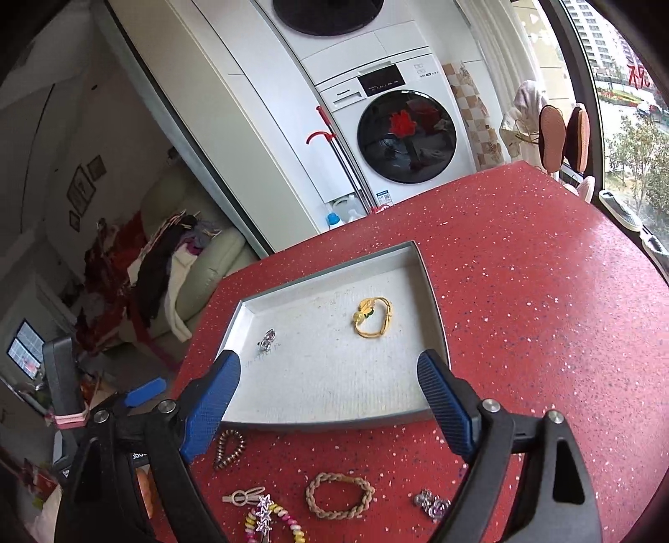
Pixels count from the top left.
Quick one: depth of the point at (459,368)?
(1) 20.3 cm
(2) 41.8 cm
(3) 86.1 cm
1
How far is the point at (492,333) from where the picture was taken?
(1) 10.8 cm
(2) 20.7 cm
2
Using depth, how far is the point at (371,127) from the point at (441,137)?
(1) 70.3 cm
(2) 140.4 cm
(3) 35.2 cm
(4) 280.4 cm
3
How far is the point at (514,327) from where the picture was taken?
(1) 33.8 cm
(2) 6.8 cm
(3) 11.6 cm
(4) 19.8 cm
4
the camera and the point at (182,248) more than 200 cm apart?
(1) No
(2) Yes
1
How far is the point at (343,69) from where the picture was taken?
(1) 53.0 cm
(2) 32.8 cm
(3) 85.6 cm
3
